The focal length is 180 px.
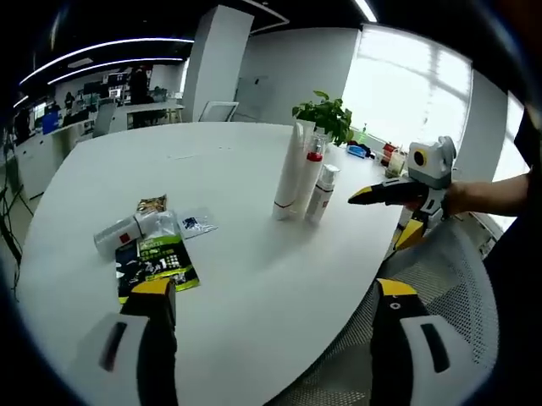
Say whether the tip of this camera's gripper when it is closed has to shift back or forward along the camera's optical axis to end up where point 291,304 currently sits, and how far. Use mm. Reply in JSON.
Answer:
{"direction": "forward", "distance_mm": 78}

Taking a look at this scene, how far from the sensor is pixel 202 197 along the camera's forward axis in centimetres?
35.2

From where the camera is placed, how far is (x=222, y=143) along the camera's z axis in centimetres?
69.1

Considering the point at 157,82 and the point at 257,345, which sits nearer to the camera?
the point at 257,345

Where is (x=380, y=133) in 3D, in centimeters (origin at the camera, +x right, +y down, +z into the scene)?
(144.1, -94.8, 200.0)

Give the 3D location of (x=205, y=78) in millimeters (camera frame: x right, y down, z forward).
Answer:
(-1075, -1925, 2122)

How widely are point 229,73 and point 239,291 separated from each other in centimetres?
319.4

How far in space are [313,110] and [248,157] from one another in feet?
1.898

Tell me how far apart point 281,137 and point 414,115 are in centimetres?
198.8

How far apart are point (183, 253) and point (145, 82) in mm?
4074

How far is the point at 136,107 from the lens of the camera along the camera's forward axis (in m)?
1.784

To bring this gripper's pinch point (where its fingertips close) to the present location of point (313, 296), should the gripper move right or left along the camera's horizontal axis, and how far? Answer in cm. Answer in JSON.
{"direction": "right", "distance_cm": 5.6}

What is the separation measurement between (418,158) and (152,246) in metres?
0.424

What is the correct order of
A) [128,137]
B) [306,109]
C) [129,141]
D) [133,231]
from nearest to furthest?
[133,231] → [129,141] → [128,137] → [306,109]

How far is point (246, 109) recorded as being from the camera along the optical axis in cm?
330.9

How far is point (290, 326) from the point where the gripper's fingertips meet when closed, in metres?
0.111

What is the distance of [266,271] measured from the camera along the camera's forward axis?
0.788ft

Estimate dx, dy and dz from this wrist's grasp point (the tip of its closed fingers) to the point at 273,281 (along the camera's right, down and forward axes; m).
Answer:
(0.000, 0.057, 0.104)

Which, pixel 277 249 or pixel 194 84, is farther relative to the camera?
pixel 194 84

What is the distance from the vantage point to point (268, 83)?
9.146 feet

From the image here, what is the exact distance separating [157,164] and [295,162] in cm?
40.4

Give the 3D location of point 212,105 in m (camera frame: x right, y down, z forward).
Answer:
(-0.436, -0.678, 1.059)

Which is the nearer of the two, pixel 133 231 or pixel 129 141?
pixel 133 231

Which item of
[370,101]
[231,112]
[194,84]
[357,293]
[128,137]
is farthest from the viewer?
[194,84]

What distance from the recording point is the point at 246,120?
3.387 metres

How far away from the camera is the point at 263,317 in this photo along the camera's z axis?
0.590 feet

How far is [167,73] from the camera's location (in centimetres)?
325.4
